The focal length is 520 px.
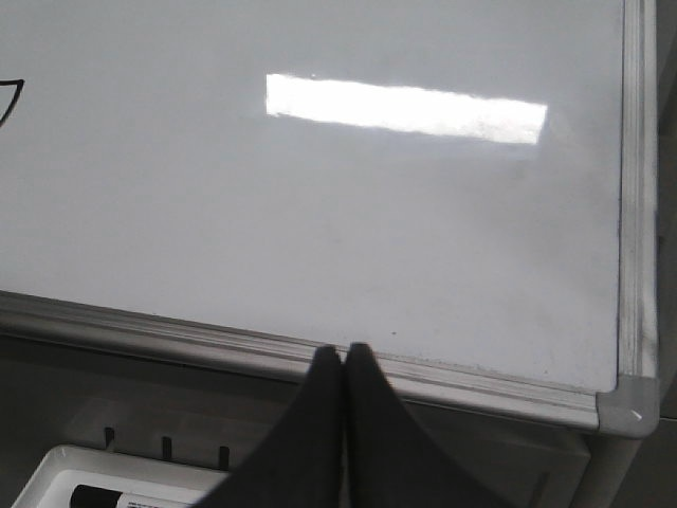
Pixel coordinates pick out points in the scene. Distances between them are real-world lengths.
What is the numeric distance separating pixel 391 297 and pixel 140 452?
0.756 ft

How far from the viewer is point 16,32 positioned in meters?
0.32

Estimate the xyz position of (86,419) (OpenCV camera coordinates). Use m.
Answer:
(-0.174, 0.120, 0.354)

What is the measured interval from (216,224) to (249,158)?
0.142ft

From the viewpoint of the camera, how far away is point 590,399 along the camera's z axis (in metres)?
0.27

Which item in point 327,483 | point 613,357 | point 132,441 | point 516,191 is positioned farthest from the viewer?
point 132,441

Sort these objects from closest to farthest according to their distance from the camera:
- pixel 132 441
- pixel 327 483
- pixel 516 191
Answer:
pixel 327 483 < pixel 516 191 < pixel 132 441

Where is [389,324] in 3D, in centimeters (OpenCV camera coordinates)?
(2.5, 4.4, 27.8)

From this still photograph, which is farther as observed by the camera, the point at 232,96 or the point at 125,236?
the point at 232,96

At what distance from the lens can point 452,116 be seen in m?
0.31

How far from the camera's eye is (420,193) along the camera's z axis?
0.976ft

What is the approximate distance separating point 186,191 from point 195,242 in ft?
0.10

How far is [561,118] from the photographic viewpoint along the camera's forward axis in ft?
1.02

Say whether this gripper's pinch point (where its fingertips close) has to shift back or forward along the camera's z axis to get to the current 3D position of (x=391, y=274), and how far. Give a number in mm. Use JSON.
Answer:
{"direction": "forward", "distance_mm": 168}

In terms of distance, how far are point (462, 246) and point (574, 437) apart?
117mm

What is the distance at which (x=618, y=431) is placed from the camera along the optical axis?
262 millimetres

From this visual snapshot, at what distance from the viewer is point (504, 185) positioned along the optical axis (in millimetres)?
300

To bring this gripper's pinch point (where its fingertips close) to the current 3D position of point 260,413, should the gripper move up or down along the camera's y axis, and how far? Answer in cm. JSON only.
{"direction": "down", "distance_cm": 6.9}

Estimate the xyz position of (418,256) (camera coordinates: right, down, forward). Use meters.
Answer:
(0.042, 0.008, 0.288)

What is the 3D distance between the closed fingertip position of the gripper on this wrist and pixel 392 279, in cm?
17.0

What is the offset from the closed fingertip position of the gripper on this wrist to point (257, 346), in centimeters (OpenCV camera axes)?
(-4.5, 2.2, 15.4)

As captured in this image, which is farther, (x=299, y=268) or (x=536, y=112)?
(x=536, y=112)

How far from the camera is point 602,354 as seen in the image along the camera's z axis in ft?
0.91

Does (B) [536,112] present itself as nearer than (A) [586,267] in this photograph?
No

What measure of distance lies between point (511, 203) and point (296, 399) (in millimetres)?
236

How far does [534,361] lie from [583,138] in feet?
0.44

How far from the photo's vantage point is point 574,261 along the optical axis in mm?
289
